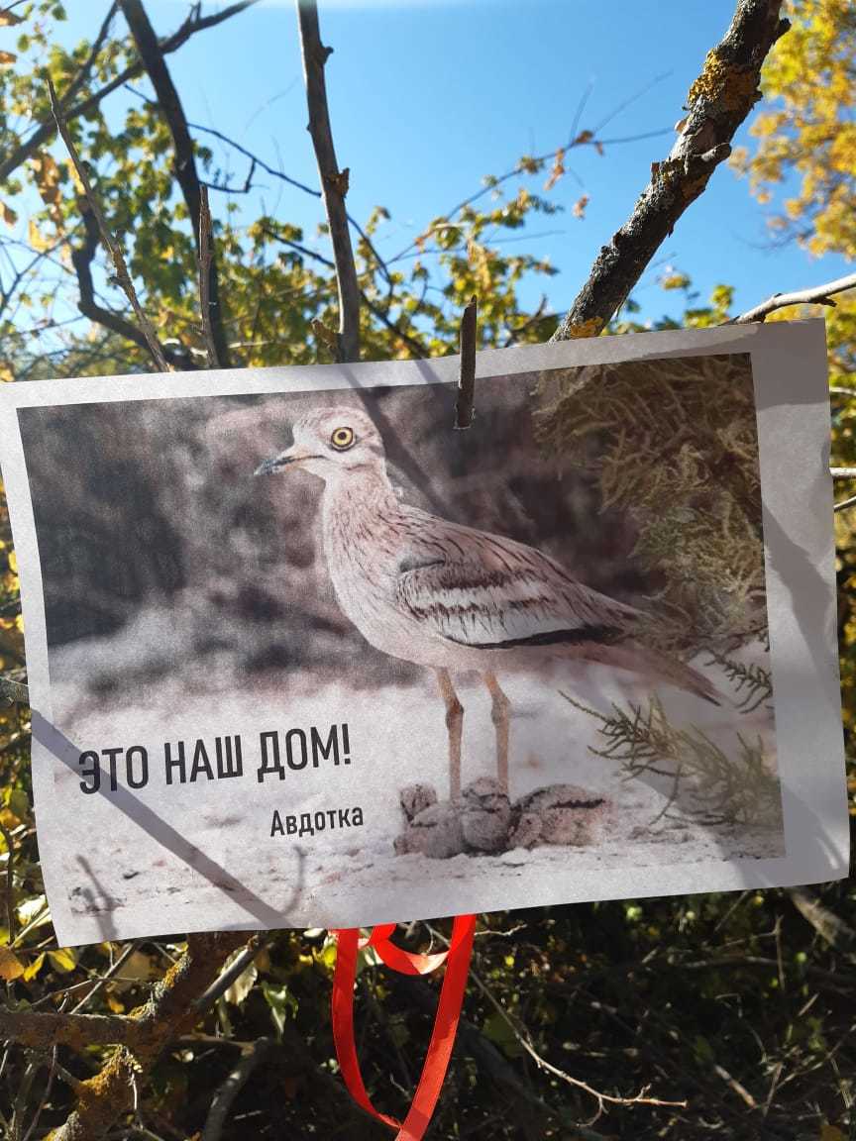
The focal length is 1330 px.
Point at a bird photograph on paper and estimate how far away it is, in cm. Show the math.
Location: (406, 639)
Opposite edges: (53, 674), (766, 610)
Size in pixels = sqrt((766 - 53)**2 + (674 - 610)**2) = 716 px
Real size ~ 26.3 cm
Distance = focal length * real size / size in pixels = 1330 * 26.3 / 716 = 48.9 cm
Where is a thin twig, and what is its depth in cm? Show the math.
Location: (107, 238)
Opposite edges: (48, 77), (164, 369)
Size in pixels = sqrt((164 - 48)**2 + (369 - 77)**2) = 314 px
Real size ~ 13.2 cm
Distance = focal length * real size / size in pixels = 1330 * 13.2 / 314 = 55.9 cm
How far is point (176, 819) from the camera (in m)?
0.478
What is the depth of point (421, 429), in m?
0.488
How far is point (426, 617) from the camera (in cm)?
49.0
